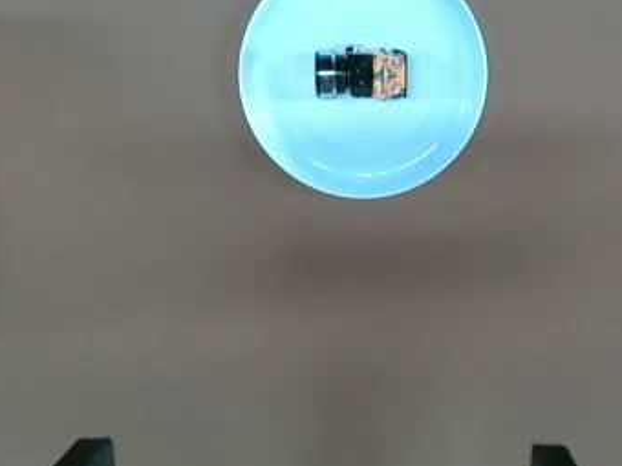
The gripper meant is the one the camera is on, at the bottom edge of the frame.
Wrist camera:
Question: Please find the distance between the blue plate at (x=353, y=147) and the gripper's fingertips.
Answer: Approx. 407 mm

